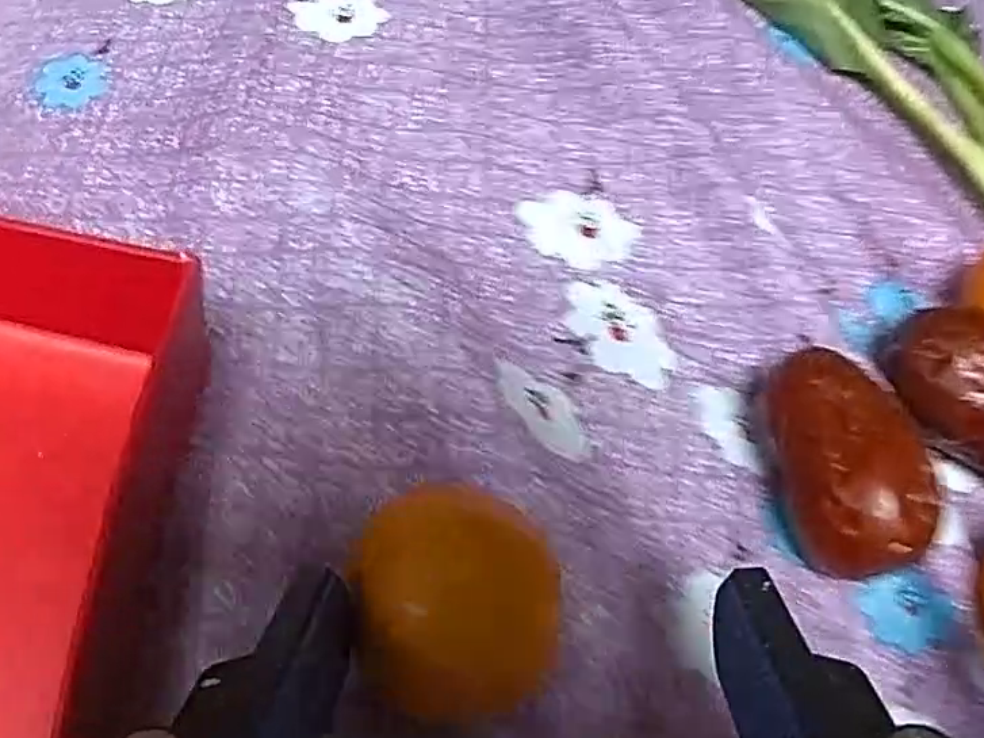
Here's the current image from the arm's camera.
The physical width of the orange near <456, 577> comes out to three centimetres.
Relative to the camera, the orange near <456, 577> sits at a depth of eleven centimetres.
